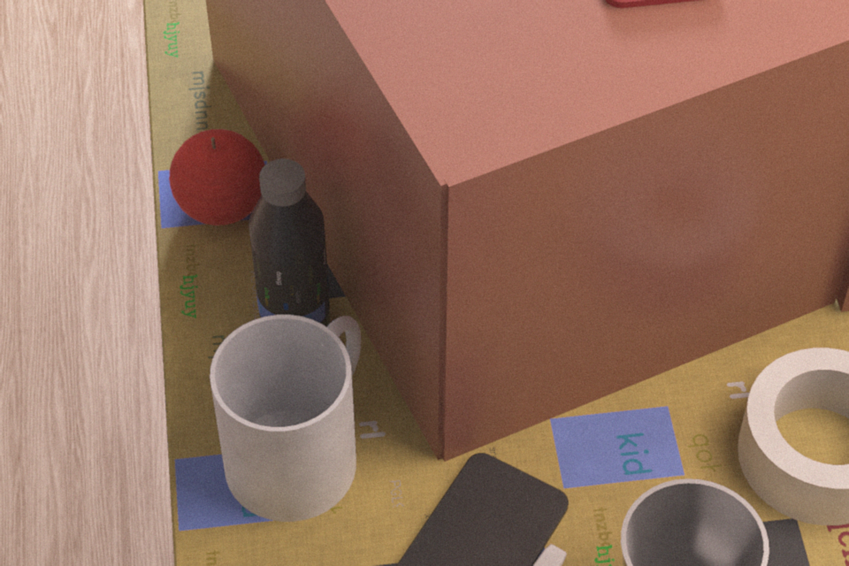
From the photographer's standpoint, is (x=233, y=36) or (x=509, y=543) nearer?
(x=509, y=543)

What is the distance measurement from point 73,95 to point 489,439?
1270 millimetres

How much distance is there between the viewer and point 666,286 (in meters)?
1.272

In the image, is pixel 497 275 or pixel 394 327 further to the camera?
pixel 394 327

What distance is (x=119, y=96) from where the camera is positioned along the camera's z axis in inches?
96.06

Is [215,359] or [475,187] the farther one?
[215,359]

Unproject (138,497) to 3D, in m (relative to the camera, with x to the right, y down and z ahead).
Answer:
(-0.311, 0.233, 2.087)

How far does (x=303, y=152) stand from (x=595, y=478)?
30.8cm

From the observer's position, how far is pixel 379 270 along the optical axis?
1280 mm

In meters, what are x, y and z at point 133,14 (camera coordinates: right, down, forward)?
(-0.382, -0.353, 2.528)

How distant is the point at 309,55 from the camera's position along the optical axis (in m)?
1.254

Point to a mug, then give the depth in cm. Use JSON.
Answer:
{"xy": [284, 393], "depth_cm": 132.0}

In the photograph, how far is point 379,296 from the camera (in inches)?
51.42

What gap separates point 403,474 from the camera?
131.0cm

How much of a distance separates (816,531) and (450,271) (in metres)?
0.331

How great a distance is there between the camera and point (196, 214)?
1.409 m

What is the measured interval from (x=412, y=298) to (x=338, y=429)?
96mm

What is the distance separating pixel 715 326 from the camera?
1.344 meters
